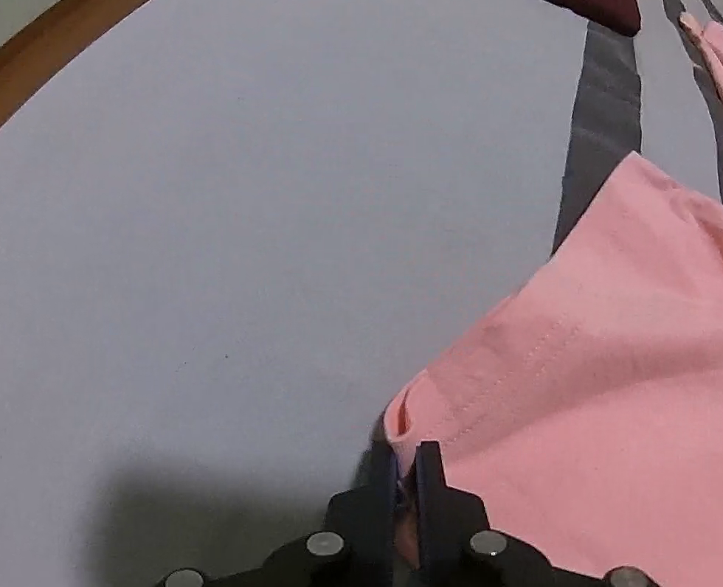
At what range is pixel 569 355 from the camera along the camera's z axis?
132 millimetres

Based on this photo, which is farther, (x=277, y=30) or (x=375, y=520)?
(x=277, y=30)

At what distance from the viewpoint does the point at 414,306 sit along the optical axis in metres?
0.149

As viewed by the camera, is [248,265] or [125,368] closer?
[125,368]

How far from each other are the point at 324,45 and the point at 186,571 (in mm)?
241

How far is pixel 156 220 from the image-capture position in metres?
0.159

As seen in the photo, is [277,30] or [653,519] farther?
[277,30]

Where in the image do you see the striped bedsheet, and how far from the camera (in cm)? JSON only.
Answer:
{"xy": [609, 88], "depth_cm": 23.3}

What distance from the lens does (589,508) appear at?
4.40 inches

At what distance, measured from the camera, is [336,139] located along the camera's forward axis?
0.604 ft

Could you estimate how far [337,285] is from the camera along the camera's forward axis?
0.150 m

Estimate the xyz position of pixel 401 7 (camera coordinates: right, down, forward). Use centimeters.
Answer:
(2.1, -18.6, 25.2)

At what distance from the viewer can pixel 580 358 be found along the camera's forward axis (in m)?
0.132

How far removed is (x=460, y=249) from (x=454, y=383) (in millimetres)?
53

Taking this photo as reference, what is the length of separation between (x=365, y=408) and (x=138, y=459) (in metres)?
0.072

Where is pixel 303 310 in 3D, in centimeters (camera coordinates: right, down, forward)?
(-1.9, 0.5, 14.5)

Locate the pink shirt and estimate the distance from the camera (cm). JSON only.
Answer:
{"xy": [675, 383], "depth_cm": 13.2}

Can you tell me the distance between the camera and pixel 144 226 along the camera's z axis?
0.516ft
